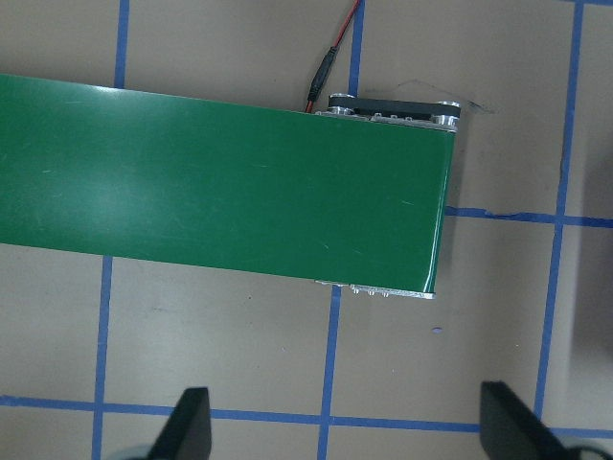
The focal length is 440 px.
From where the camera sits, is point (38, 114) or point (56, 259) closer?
point (38, 114)

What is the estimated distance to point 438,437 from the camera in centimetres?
49.3

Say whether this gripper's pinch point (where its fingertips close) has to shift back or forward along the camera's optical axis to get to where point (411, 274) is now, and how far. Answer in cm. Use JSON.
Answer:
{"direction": "forward", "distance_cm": 25.2}

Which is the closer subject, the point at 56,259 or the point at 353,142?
the point at 353,142

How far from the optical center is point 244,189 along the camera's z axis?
0.40 metres

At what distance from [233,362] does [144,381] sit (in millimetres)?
98

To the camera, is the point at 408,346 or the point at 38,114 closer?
the point at 38,114

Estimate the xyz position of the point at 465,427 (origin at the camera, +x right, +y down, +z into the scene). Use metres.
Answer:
(0.172, 0.225, 0.494)

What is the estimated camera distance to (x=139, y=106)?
395 millimetres

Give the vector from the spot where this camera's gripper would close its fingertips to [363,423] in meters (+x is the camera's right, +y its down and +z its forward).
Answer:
(0.046, 0.156, 0.329)

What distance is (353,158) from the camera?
0.41 meters

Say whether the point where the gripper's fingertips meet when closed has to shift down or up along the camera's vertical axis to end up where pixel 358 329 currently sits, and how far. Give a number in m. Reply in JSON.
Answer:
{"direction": "down", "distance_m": 0.051}

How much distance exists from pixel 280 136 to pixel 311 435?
0.33 metres

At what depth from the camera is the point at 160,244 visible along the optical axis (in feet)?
1.32

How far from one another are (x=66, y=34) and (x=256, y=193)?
266mm

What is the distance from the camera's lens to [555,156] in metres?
0.48

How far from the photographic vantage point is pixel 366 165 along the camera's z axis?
40.5cm

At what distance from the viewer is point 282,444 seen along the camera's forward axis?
486 mm

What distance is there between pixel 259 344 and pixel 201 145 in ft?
0.72

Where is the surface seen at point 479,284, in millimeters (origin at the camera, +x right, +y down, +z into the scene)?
(183, 63, 485)

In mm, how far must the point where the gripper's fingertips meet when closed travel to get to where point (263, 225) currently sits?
260

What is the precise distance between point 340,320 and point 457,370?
0.14 m

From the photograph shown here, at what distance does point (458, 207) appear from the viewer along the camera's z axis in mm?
479

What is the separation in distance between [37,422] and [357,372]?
1.147 feet

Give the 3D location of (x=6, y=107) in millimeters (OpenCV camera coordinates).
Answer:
(-272, -106, 390)
